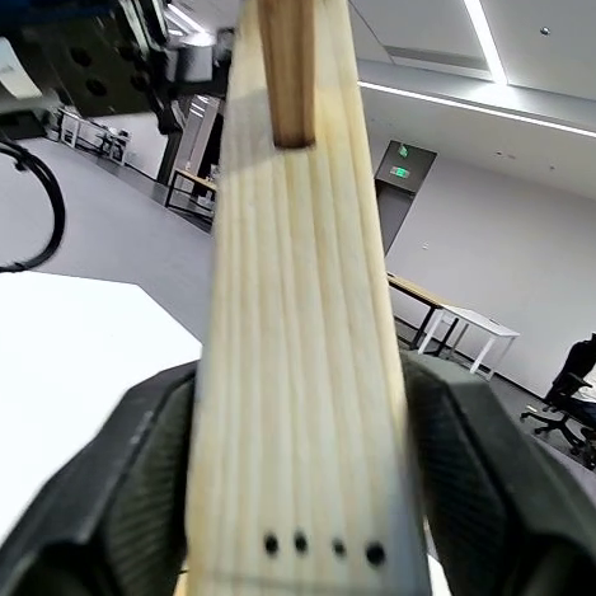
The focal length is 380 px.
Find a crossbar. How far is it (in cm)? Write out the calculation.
Location: (286, 62)
Opposite edges: (264, 68), (314, 66)
Size in pixels = sqrt((314 - 264)^2 + (68 - 66)^2) = 50 px
True size: about 1.1 cm
Distance = focal length * true size / size in pixels = 380 * 1.1 / 50 = 8.4 cm
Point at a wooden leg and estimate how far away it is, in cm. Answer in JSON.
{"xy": [295, 305], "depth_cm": 8.4}
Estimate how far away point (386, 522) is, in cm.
6.7
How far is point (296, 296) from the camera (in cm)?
8.5
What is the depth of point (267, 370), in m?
0.08
